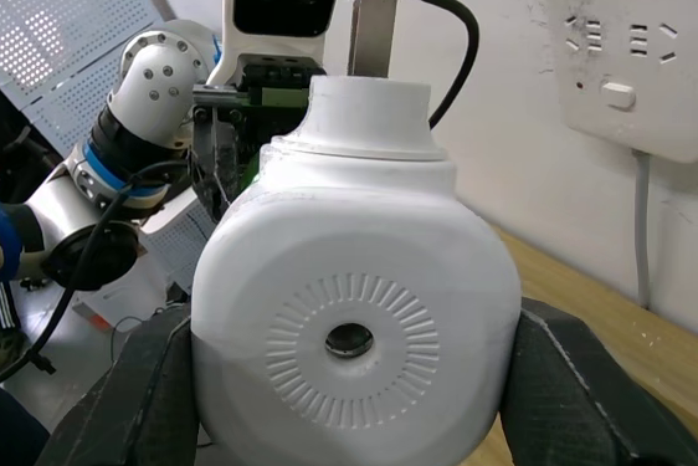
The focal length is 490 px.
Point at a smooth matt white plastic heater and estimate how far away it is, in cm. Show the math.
Pixel: (355, 307)
Endpoints: (197, 274), (520, 287)
Apparent span = sqrt((520 - 197)^2 + (287 - 274)^2) = 323 px
Actual span: about 5.6 cm
Distance = focal length * actual span / apparent span = 490 * 5.6 / 323 = 8.5 cm
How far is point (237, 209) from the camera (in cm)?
8.2
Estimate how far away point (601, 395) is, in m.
0.06
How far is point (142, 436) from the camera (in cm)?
6.1
